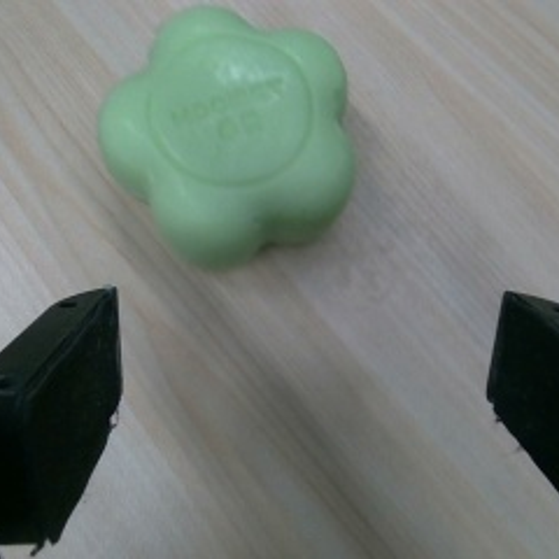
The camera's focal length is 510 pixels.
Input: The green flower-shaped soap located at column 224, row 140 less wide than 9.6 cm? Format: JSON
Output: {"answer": true}
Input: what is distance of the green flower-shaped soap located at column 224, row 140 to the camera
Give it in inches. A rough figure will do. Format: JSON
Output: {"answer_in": 5}
